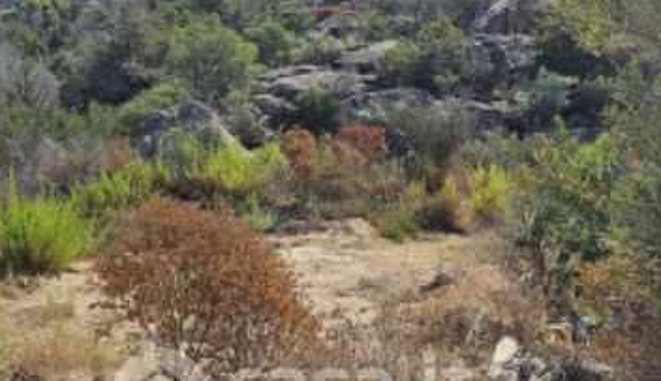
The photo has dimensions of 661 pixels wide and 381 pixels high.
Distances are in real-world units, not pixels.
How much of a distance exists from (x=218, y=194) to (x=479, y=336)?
6.69 metres

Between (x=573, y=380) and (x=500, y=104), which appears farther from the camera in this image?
(x=500, y=104)

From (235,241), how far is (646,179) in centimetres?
199

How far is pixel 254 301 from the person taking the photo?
485 centimetres

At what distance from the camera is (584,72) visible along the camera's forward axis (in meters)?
21.2

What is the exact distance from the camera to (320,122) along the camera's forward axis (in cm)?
1933

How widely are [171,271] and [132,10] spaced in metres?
21.4

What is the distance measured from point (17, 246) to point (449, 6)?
908 inches

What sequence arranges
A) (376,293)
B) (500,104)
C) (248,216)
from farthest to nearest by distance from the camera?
1. (500,104)
2. (248,216)
3. (376,293)

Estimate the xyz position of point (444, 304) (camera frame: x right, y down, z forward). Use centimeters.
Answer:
(81, 81, 721)

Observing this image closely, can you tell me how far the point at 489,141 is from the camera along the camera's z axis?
16.3 m

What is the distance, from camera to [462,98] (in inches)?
800

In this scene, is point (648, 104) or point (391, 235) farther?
point (391, 235)

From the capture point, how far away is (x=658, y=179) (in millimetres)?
4714

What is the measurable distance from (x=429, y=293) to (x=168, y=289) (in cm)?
376

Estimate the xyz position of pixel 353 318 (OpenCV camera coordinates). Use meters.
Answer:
(0.17, 0.95, 7.51)

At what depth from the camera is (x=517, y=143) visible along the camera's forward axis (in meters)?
15.6

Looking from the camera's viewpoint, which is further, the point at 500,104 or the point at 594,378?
the point at 500,104

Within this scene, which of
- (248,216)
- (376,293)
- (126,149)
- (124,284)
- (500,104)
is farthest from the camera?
(500,104)

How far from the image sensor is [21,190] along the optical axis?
1279 centimetres

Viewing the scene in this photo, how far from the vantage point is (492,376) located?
564 cm

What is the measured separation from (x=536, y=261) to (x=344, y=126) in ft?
32.9

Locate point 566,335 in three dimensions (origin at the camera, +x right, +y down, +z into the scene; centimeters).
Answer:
(154, 95, 666)
